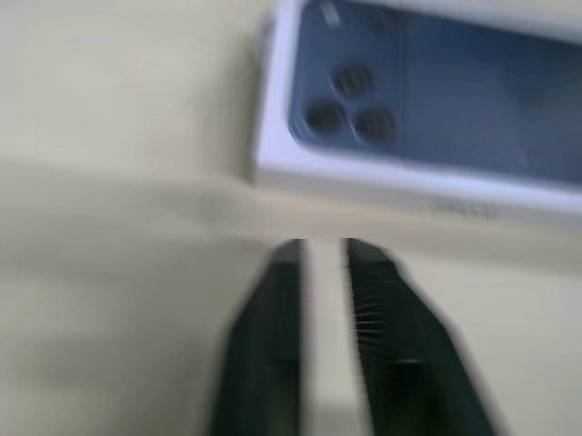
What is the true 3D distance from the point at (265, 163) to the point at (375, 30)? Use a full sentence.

The point at (375, 30) lies at a distance from the point at (265, 163) of about 6.6 centimeters.

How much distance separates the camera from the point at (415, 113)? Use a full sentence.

The estimated depth of the point at (415, 113) from the camera is 12.9 centimeters.

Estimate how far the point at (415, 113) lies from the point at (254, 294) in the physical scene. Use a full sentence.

Measured in 3D, the distance from the point at (254, 294) to the point at (415, 113) is 9.1 centimeters.

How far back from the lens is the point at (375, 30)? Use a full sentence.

The distance between the lens and the point at (375, 30) is 13.4 centimeters.

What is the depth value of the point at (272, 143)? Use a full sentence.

Measured from the camera, the point at (272, 143) is 12.4 centimeters away.

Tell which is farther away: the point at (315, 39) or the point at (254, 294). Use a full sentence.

As for the point at (315, 39) and the point at (254, 294), the farther away is the point at (315, 39).

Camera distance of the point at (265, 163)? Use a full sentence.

Along the camera's viewing axis, the point at (265, 163) is 12.4 centimeters out.

